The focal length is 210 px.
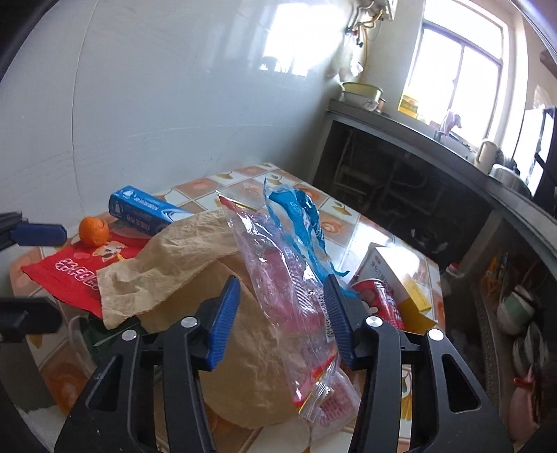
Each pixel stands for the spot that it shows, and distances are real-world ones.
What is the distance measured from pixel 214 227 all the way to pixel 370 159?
140.8 cm

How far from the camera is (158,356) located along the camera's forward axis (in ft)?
0.196

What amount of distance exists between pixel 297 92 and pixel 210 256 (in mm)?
763

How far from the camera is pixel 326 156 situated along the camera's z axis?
120.6 centimetres

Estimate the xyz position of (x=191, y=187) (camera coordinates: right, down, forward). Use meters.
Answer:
(-0.195, -0.090, 0.413)

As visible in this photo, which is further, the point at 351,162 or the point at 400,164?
the point at 351,162

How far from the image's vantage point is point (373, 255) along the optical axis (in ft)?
0.911

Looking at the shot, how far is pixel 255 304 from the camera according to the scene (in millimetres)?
134

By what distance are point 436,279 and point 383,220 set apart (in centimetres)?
104.7

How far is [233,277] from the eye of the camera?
113mm

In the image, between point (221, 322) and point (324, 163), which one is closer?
point (221, 322)

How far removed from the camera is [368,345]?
6.7 centimetres

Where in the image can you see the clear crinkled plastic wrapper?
(279, 279)

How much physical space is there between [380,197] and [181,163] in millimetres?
1246

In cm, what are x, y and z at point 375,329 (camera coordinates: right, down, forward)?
(3.4, 3.7, 6.9)

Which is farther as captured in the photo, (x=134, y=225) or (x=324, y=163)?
(x=324, y=163)

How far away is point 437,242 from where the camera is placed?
0.998 m

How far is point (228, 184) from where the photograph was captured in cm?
46.7
